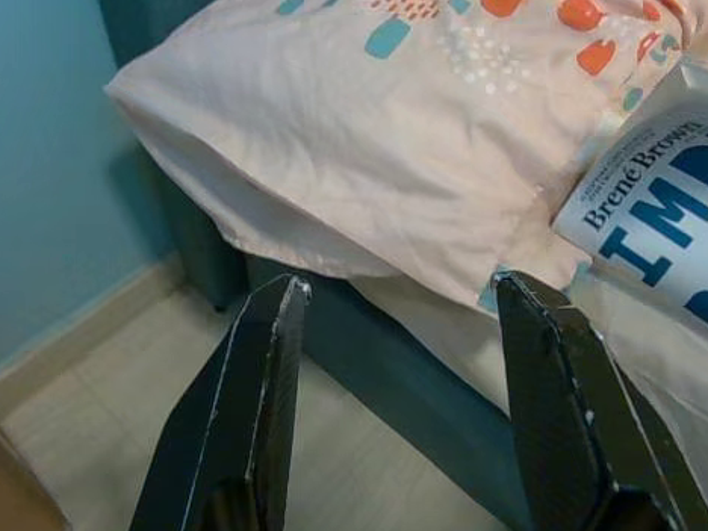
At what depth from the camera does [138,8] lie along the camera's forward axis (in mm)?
521

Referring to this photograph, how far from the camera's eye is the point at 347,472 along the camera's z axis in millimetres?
793

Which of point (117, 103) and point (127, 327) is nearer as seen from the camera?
point (117, 103)

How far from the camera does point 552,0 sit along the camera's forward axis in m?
0.428

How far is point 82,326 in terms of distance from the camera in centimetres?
83.6

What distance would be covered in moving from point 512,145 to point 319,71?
0.457ft

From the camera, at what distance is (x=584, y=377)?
79 mm

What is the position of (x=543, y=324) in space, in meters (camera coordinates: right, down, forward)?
(0.027, 0.008, 0.090)

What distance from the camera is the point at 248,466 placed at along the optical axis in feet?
0.231

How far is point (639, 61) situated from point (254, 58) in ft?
0.876

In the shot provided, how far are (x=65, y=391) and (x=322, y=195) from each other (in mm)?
591

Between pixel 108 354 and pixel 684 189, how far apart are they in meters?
0.744

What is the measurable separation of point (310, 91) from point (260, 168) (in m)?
0.063

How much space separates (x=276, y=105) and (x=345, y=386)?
0.482 meters

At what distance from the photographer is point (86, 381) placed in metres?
0.841

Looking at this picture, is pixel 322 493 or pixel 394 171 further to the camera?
pixel 322 493

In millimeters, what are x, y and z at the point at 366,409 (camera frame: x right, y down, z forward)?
(18, 189, 834)

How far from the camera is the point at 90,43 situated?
58.6 cm

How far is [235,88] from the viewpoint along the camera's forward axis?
17.52 inches

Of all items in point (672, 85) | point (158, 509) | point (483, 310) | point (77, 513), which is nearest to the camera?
point (158, 509)

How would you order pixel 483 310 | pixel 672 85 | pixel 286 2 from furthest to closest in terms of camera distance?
1. pixel 286 2
2. pixel 483 310
3. pixel 672 85

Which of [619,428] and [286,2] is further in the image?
[286,2]

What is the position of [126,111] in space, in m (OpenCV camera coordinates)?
(-0.185, -0.126, 0.501)
